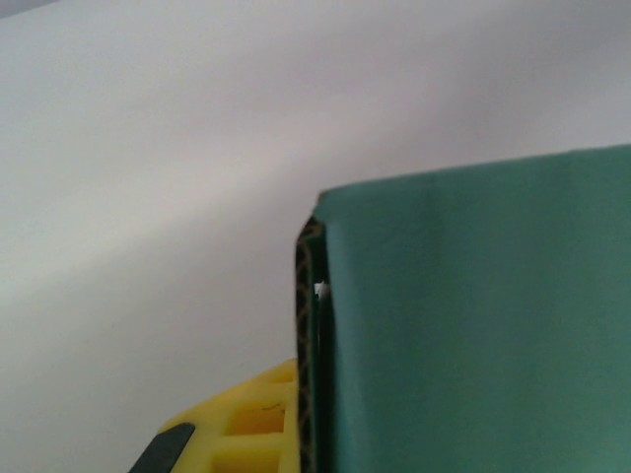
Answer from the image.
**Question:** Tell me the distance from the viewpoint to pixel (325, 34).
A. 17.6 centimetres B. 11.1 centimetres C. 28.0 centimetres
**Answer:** C

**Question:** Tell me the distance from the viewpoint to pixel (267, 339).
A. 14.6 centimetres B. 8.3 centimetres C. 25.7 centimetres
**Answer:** A

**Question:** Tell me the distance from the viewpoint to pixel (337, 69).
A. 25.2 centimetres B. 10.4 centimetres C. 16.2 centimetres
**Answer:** A

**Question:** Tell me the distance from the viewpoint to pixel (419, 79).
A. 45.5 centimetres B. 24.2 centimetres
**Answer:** B

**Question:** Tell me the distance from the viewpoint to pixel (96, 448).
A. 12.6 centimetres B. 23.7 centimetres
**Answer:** A

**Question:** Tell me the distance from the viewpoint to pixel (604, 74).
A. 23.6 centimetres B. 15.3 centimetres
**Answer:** A

